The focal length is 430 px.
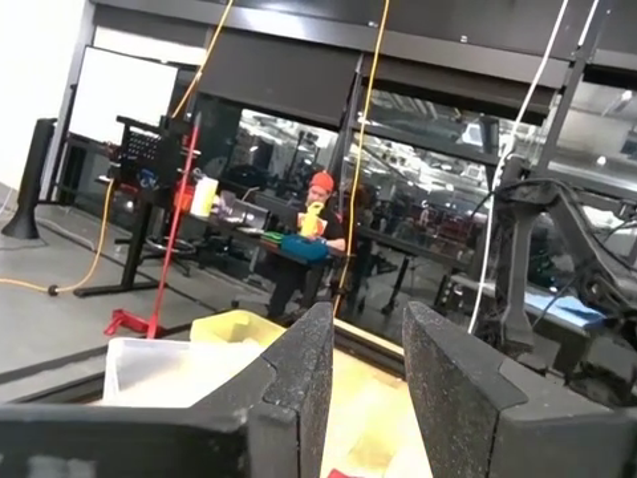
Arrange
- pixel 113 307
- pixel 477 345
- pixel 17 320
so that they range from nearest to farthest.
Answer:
pixel 477 345
pixel 17 320
pixel 113 307

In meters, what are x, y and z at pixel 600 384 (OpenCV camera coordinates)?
(0.327, 0.168, 0.485)

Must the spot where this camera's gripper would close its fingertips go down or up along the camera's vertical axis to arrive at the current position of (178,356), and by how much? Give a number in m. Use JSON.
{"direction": "down", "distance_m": 0.113}

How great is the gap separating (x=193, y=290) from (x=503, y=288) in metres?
2.914

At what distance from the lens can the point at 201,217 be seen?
95.51 inches

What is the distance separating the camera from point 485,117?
3383mm

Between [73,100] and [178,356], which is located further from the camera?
[73,100]

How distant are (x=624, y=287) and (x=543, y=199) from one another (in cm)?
20.9

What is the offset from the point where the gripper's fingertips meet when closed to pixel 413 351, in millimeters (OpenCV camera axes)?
(8, 4, -16)

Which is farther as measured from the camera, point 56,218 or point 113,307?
point 56,218

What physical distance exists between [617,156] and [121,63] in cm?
406.7

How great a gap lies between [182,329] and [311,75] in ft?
7.028

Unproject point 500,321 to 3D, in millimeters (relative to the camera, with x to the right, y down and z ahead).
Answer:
(304, 138, 706)

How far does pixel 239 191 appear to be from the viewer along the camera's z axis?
2724 mm

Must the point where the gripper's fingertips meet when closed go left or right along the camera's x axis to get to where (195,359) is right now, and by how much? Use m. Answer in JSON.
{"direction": "left", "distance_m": 0.155}

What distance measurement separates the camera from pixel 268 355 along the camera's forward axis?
76 mm

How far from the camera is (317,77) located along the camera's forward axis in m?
3.384

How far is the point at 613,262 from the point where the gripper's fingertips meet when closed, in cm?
61.5

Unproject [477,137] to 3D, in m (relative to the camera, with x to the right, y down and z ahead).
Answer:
(1.274, -0.815, 3.423)

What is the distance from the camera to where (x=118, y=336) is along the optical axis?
2321mm

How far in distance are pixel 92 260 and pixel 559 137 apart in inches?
144.95

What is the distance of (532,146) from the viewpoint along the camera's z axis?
320.2cm

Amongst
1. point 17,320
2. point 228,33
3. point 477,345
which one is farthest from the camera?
point 228,33

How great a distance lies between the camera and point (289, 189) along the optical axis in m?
3.657

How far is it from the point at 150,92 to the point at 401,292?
2700 millimetres

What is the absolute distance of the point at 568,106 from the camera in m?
3.020
